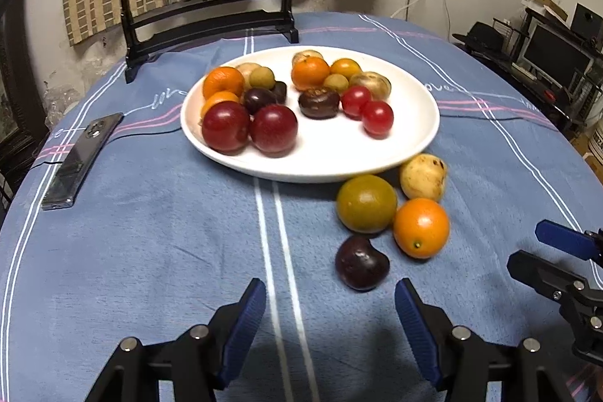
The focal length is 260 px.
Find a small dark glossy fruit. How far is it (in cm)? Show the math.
Location: (362, 266)
Edge pixels: (340, 245), (379, 283)
Size in pixels = √((379 − 340)² + (283 − 245)²) = 54 px
Real size ≈ 3.1 cm
Depth = focal length × real size ÷ size in pixels = 260 × 3.1 ÷ 54 = 14.9 cm
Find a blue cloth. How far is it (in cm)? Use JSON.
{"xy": [165, 234], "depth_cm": 15.8}
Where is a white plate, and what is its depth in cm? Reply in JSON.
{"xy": [332, 150], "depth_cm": 21.4}
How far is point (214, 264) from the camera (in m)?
0.150
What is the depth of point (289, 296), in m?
0.144
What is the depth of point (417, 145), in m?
0.183
